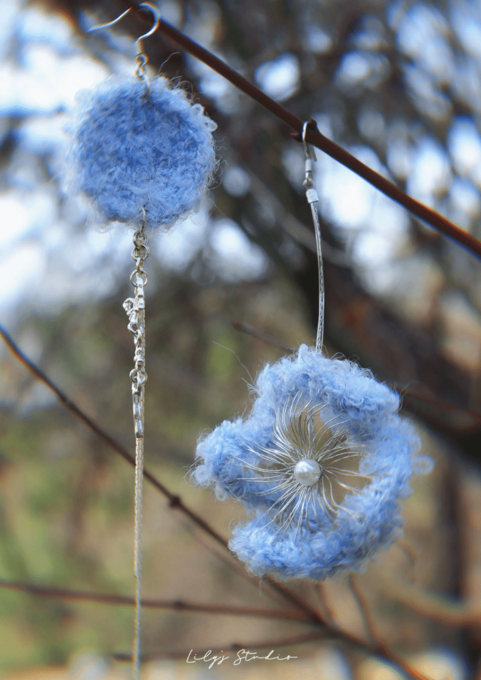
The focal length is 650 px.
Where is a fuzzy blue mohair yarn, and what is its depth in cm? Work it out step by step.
Position in the image: (332, 460)
Opposite edges: (281, 578), (344, 362)
Apparent size = √((344 - 281)² + (578 - 362)²) = 225 px
Physical size ≈ 5.6 cm
Depth = focal length · physical size / apparent size = 650 · 5.6 / 225 = 16.2 cm
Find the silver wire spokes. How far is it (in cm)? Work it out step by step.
Position in the image: (312, 455)
Opposite edges: (294, 539), (324, 403)
Apparent size = √((324 - 294)² + (539 - 403)²) = 139 px
Physical size ≈ 3.6 cm
Depth = focal length · physical size / apparent size = 650 · 3.6 / 139 = 16.8 cm
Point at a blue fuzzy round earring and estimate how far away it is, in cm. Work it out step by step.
Position in the image: (140, 193)
Opposite edges: (136, 679), (145, 3)
Apparent size = √((145 - 136)² + (679 - 3)²) = 676 px
Physical size ≈ 18.2 cm
Depth = focal length · physical size / apparent size = 650 · 18.2 / 676 = 17.5 cm
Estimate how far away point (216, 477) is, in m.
0.165
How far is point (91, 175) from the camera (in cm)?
17.2
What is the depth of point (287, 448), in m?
0.169
